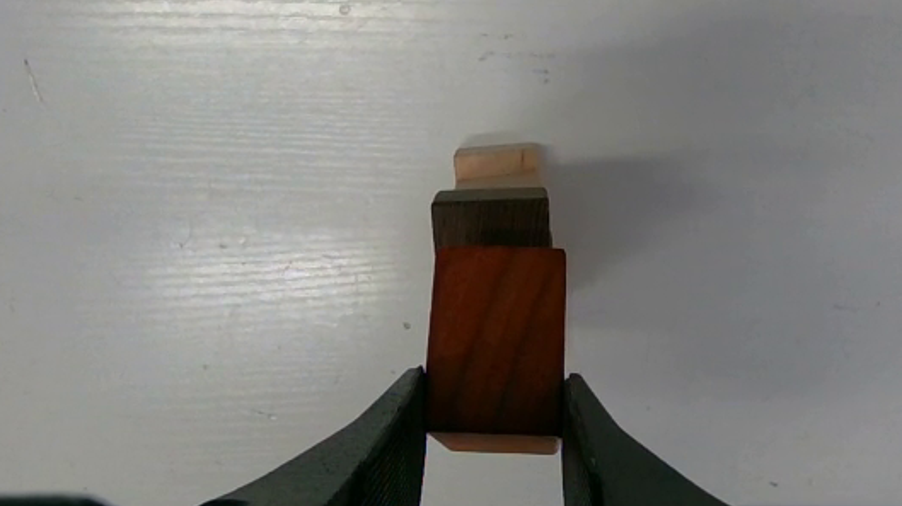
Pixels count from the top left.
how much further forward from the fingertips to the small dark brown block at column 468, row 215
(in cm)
The small dark brown block at column 468, row 215 is 4.2 cm ahead.

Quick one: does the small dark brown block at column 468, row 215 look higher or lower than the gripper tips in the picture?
In the picture, the small dark brown block at column 468, row 215 appears higher than the gripper tips.

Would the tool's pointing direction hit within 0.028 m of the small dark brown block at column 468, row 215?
Yes.

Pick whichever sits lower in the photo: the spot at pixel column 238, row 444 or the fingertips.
In the photo, the spot at pixel column 238, row 444 appears lower than the fingertips.

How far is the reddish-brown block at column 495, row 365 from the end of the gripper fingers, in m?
Roughly 0.010 m.

